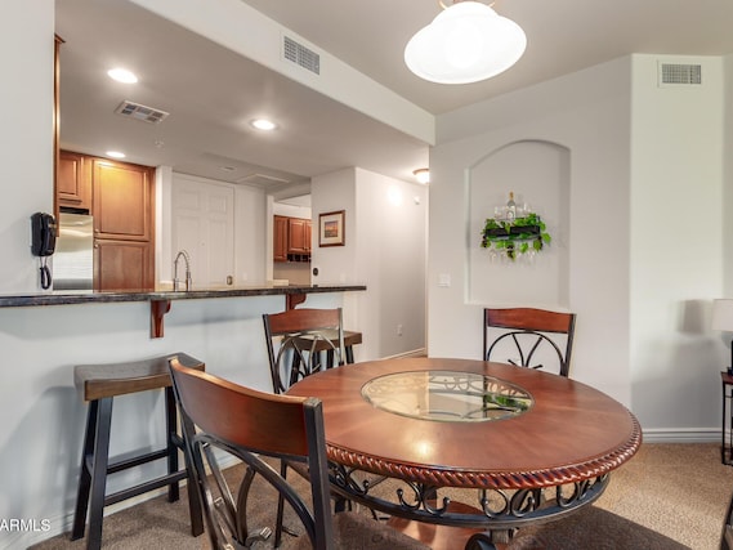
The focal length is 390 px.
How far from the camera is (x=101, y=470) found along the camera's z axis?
5.05ft

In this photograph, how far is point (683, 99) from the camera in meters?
2.69

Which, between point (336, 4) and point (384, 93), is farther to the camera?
point (384, 93)

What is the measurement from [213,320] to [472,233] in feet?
7.50

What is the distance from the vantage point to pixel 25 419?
164 cm

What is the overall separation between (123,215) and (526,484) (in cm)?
482

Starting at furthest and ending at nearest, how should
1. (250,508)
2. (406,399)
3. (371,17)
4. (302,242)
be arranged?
(302,242), (371,17), (250,508), (406,399)

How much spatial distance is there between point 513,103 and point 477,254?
1.27 m

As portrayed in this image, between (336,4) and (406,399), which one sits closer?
(406,399)

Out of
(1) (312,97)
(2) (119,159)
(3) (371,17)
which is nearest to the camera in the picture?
(3) (371,17)

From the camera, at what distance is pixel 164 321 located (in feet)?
6.78

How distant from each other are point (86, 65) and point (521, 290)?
3.37 metres

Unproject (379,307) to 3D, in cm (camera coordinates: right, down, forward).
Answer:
(16, 39, 473)

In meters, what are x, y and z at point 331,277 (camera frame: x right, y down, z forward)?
(-0.42, 0.03, 4.77)

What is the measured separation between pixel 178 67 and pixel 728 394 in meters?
4.17

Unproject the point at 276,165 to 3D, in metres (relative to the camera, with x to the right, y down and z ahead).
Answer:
(-1.03, -1.25, 4.48)

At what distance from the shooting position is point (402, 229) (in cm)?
508

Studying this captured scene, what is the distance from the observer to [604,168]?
9.10ft

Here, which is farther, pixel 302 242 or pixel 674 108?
pixel 302 242

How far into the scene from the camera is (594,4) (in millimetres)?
2182

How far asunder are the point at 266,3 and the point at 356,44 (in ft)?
2.04

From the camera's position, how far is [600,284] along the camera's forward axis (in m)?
2.79

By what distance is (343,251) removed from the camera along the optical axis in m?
4.63
